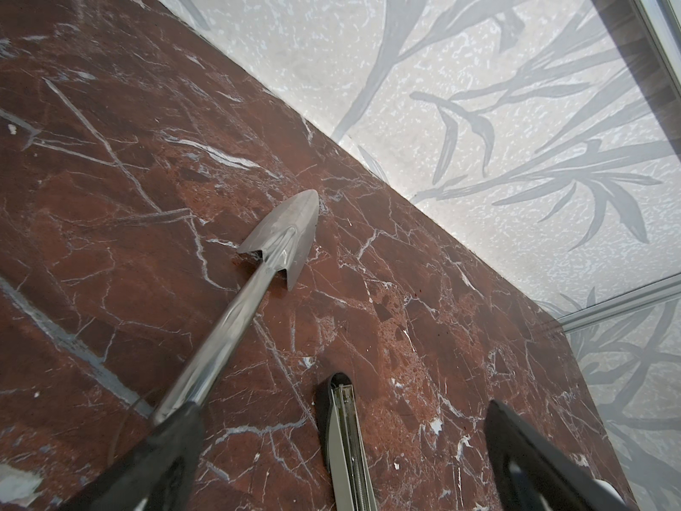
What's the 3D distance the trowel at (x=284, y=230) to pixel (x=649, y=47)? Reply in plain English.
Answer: approx 55.9 centimetres
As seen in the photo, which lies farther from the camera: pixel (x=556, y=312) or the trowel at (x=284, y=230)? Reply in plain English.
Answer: Pixel (x=556, y=312).
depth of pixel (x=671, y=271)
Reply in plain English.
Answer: 66.9 centimetres.
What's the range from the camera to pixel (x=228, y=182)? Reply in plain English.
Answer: Looks like 31.0 centimetres.
